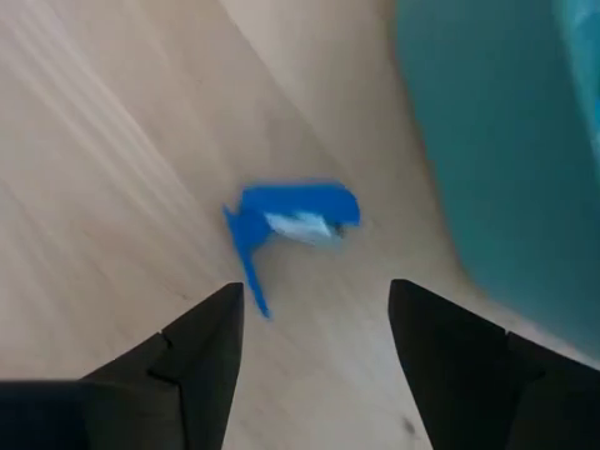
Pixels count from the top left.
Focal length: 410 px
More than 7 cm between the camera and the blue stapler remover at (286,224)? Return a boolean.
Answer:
true
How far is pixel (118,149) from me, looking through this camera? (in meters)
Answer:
0.130 m
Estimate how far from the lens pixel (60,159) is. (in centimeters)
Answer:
12.7 cm
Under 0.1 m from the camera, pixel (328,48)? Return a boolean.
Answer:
false
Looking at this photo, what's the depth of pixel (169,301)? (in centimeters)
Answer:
13.5 cm
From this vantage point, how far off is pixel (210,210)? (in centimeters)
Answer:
13.7 cm
